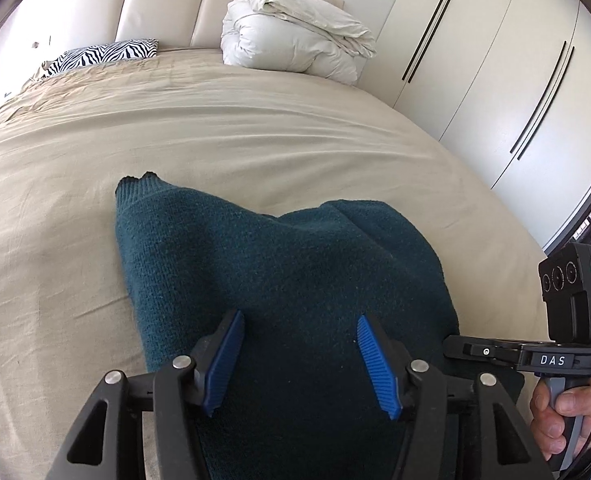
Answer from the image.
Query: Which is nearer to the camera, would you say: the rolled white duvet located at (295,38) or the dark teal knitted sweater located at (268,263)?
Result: the dark teal knitted sweater
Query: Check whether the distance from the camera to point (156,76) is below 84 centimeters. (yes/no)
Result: yes
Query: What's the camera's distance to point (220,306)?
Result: about 10.9 centimeters
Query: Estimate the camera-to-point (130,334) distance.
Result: about 11.2 centimeters
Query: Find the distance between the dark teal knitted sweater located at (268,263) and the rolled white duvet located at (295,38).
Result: about 100.4 centimeters
